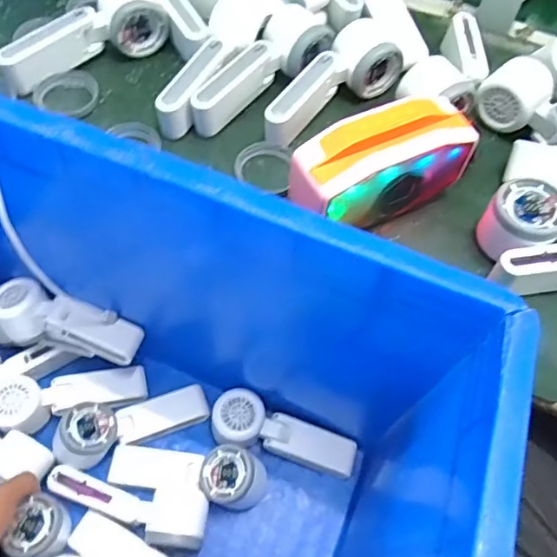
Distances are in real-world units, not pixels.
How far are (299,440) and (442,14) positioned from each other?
512 mm

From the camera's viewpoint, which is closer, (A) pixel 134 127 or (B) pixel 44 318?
(A) pixel 134 127

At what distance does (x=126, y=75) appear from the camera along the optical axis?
1.777 feet

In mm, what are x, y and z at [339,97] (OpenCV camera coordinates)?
(62, -182, 538)

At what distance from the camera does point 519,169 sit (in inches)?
19.06

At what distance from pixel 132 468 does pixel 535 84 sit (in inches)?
22.20

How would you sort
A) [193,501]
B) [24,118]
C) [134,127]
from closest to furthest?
[24,118] → [134,127] → [193,501]

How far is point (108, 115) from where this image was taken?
0.51 m

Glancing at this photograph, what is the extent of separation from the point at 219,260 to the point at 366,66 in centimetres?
25.9

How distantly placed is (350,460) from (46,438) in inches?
13.28

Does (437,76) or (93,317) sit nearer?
(437,76)

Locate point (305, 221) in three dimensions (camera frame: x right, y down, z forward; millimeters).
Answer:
(17, -36, 341)

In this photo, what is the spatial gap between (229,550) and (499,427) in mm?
385

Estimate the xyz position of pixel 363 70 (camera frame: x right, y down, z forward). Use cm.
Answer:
(8.2, -20.1, 51.5)

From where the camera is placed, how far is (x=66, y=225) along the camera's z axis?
58.6 cm

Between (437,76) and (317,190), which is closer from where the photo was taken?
(317,190)

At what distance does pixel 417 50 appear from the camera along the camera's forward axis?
1.815 ft

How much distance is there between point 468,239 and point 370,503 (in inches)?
11.27

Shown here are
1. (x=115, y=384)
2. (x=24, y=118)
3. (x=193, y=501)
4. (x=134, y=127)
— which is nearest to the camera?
(x=24, y=118)

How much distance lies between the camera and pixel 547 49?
51.5 centimetres

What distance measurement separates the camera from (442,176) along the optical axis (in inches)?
17.37

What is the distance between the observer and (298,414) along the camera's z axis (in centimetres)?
61.3

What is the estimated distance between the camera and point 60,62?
52.3 cm
